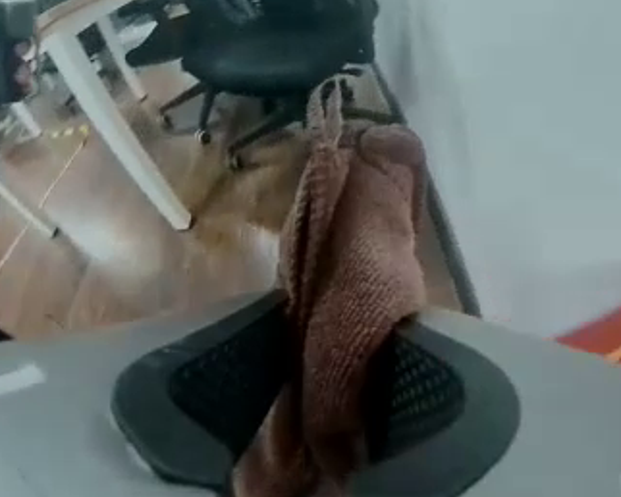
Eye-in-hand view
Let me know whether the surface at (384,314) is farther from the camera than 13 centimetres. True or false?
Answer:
false
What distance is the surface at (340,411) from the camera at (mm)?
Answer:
The distance from the camera to the surface at (340,411) is 101 millimetres.
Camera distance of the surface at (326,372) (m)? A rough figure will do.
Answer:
The estimated depth of the surface at (326,372) from the camera is 0.10 metres.
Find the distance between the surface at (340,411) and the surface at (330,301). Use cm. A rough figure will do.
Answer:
The straight-line distance between the surface at (340,411) and the surface at (330,301) is 4 centimetres.
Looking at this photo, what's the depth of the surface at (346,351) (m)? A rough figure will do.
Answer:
In camera coordinates, the surface at (346,351) has a depth of 0.09 metres.
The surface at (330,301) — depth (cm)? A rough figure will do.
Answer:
The depth of the surface at (330,301) is 10 centimetres.
